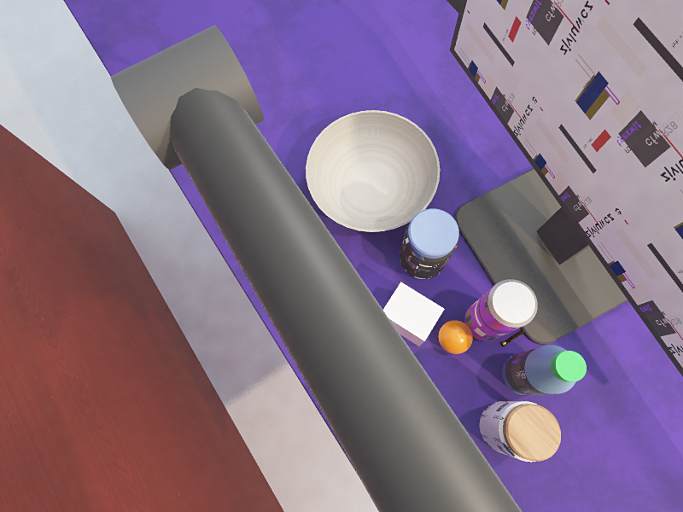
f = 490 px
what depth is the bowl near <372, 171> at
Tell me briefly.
Seen from the camera, the bowl near <372, 171> lies at a depth of 0.721 m.
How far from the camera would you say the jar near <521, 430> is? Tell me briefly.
The distance between the lens and the jar near <521, 430> is 0.508 m.
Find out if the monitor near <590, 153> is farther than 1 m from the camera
no
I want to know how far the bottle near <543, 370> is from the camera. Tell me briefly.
The camera sees the bottle near <543, 370> at a depth of 0.515 m.
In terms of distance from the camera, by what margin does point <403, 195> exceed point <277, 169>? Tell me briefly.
Relative to the camera, point <403, 195> is deeper than point <277, 169> by 0.401 m.
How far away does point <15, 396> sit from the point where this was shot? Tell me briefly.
Looking through the camera, point <15, 396> is about 0.619 m away.
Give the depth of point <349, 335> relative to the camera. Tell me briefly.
From the lens, point <349, 335> is about 0.244 m away.
